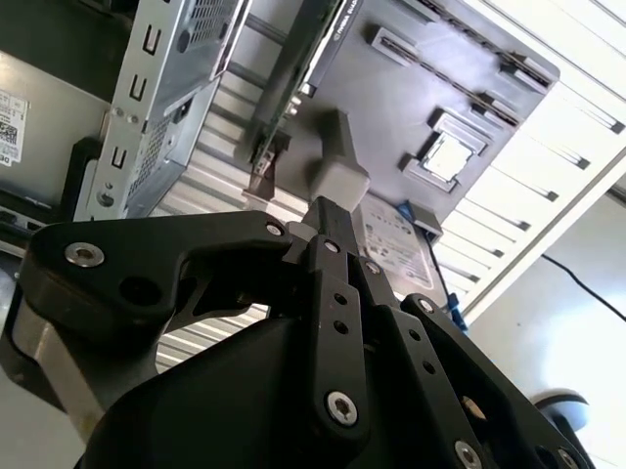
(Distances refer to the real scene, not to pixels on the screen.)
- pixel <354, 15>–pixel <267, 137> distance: 10.1 cm
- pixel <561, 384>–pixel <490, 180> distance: 190.8 cm
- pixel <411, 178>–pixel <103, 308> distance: 32.9 cm
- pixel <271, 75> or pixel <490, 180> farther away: pixel <490, 180>
